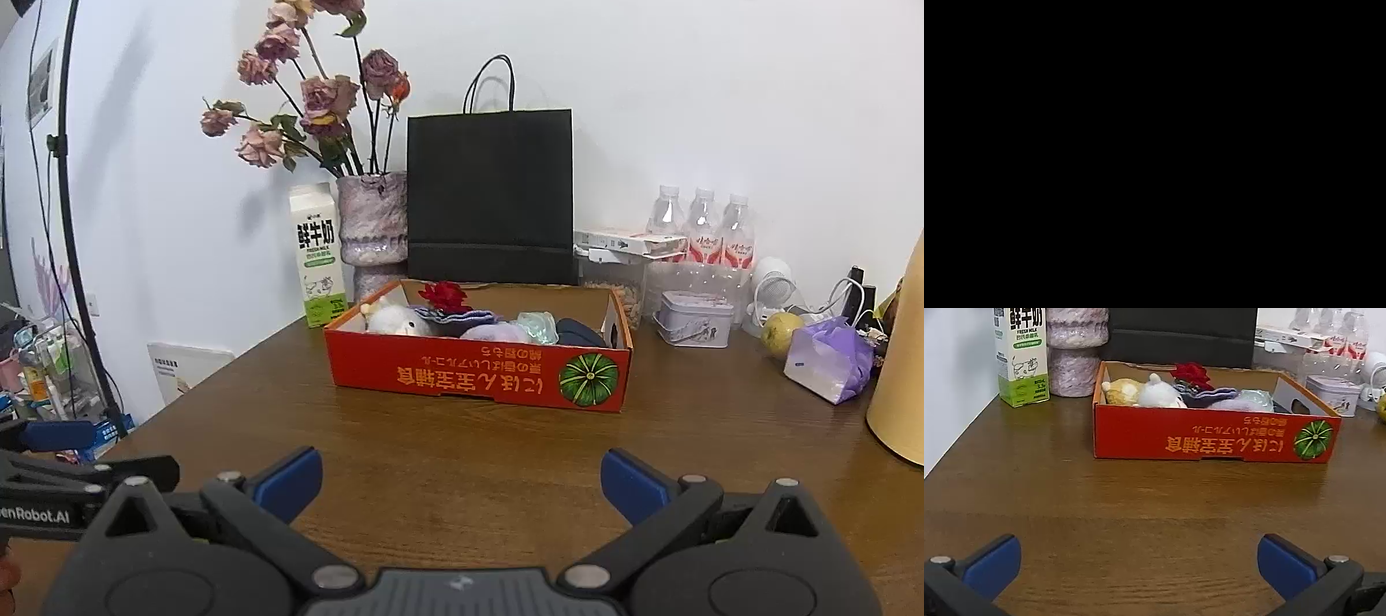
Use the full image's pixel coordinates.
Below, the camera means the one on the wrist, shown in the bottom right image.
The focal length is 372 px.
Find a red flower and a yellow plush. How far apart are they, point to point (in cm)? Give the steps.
Red flower: pixel (1191, 373), depth ≈ 47.9 cm
Yellow plush: pixel (1122, 390), depth ≈ 49.9 cm
Difference across the image ≈ 9.4 cm
Depth difference = 49.9 - 47.9 = 2.0 cm
Distance = √(difference across the image² + depth difference²) = √(9.4² + 2.0²) = 9.6 cm
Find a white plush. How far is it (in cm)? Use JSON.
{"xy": [1159, 395], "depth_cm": 43.5}
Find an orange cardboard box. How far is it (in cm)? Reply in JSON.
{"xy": [1211, 440], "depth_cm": 45.5}
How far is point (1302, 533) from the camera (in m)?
0.34
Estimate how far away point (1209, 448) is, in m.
0.46
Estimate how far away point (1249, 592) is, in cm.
27.2
